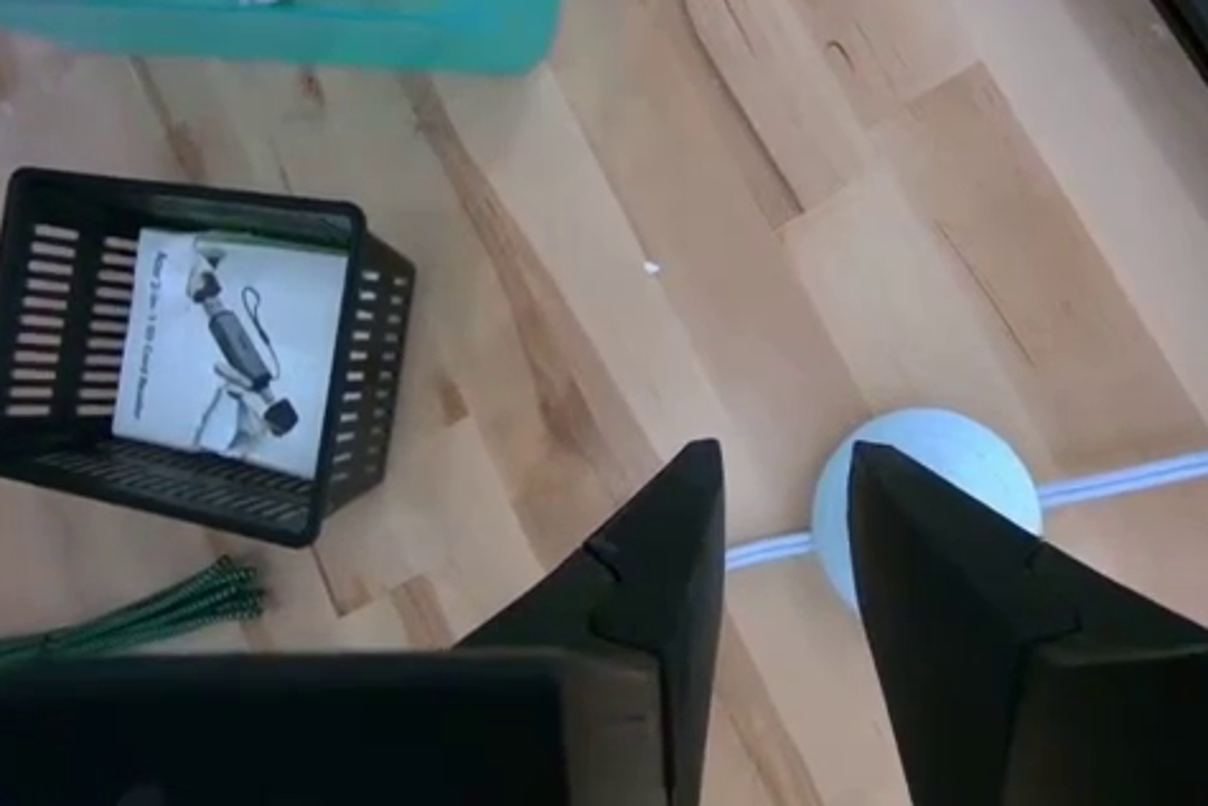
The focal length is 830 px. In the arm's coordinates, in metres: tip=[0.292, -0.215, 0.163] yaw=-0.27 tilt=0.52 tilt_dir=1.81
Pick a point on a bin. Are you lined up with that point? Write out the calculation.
Bin: pixel (41, 441)
Going straight down, the gripper lands at: (892, 447)
Gap right in the picture ≈ -0.315 m
Gap up in the picture ≈ -0.001 m
Picture right, in the arm's axes = (cos(yaw), sin(yaw)) = (cos(-0.27), sin(-0.27)) = (0.964, -0.267)
Picture up, in the arm's axes = (-sin(yaw), cos(yaw)) = (0.267, 0.964)
Move = gap right × picture right + gap up × picture up = -0.315 × (0.964, -0.267) + (-0.001) × (0.267, 0.964) = (-0.304, 0.083) m
New position = tip + move = (0.292, -0.215) + (-0.304, 0.083) = (-0.012, -0.132) m
Distance to move = √((-0.304)² + 0.083²) = 0.315 m
Lined up (within 0.02 m)? 0.315 ≥ 0.02, so no
